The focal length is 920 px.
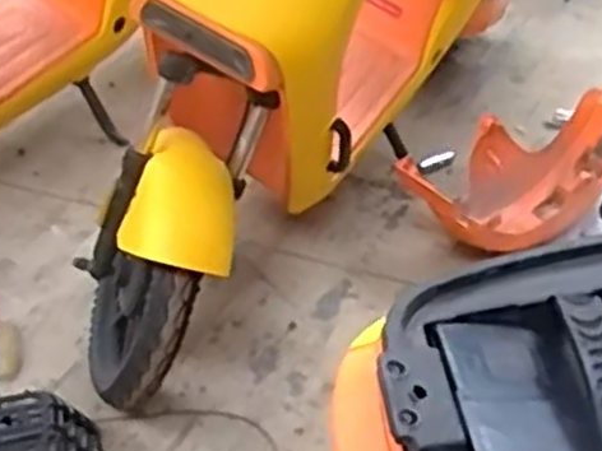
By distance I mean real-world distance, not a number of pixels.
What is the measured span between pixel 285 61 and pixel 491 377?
24.50 inches

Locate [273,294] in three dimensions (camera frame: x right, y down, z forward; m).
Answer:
(-0.048, 0.120, 1.594)

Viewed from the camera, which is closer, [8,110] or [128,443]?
[128,443]

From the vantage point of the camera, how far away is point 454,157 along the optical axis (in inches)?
75.96

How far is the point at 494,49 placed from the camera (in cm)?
230.1

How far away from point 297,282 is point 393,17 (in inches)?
19.97

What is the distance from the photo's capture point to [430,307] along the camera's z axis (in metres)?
0.70

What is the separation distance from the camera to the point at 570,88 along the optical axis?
2143mm

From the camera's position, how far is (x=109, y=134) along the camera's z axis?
6.415 ft

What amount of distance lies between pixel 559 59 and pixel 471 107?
0.29m

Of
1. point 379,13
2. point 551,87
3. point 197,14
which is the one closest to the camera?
point 197,14

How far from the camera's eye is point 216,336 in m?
1.51

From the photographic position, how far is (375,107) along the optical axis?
5.458ft

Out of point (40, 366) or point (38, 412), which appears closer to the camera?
point (38, 412)

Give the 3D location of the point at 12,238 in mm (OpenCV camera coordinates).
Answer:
(-545, 25, 1704)

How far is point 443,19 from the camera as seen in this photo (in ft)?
5.77

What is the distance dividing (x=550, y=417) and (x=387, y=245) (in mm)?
1078

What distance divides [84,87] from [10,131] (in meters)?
0.19

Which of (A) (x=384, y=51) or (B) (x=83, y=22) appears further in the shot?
(B) (x=83, y=22)

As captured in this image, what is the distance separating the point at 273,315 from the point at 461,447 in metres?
0.97

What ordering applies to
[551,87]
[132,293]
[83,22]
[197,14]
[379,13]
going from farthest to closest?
[551,87] > [83,22] > [379,13] > [132,293] > [197,14]

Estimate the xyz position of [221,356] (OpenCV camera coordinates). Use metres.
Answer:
(-0.128, 0.211, 1.481)

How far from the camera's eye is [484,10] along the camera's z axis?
1.99 metres
